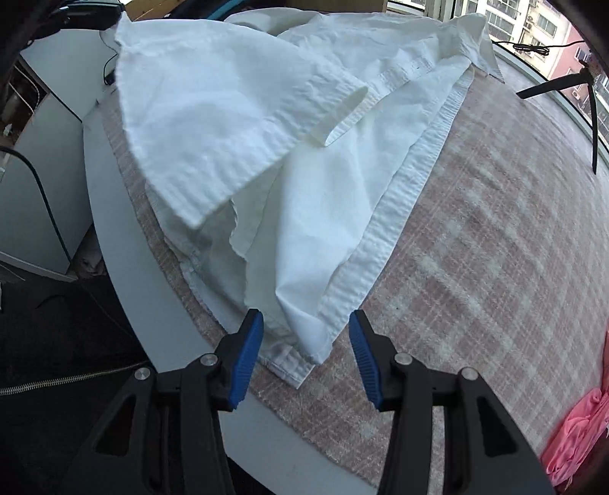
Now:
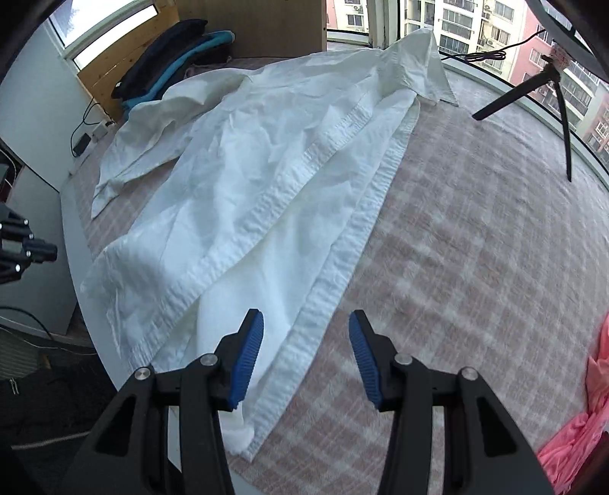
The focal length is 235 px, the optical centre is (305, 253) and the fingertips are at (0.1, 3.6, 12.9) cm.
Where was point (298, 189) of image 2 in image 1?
[378, 98]
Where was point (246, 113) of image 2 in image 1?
[320, 38]
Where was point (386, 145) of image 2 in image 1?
[449, 90]
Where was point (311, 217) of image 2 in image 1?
[388, 124]
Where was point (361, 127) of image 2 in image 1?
[426, 72]
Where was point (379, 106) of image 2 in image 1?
[439, 63]
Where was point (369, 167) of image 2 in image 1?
[437, 100]
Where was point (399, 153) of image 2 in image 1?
[459, 98]
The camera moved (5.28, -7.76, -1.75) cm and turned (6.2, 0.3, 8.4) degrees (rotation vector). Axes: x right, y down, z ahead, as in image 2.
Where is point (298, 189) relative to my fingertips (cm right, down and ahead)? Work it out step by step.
Match in image 1: (378, 98)
Lens distortion: too large to triangulate
Estimated depth ≈ 18.9 cm
Right of the camera ≈ -0.6 cm
Down from the camera ≈ -5.3 cm
From the fingertips = (right, down, depth) − fingertips = (-0.6, -5.3, 18.9) − (0.1, 3.6, 12.9) = (-0.7, -8.9, 6.0) cm
Between the fingers? no
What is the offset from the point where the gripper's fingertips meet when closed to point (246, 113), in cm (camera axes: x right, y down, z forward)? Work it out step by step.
Match in image 1: (320, 38)
Lens distortion: too large to triangulate
Estimated depth ≈ 23.5 cm
Right of the camera ≈ -6.9 cm
Down from the camera ≈ -16.6 cm
From the fingertips = (right, down, depth) − fingertips = (-6.9, -16.6, 23.5) − (0.1, 3.6, 12.9) = (-7.0, -20.2, 10.6) cm
Between the fingers? no
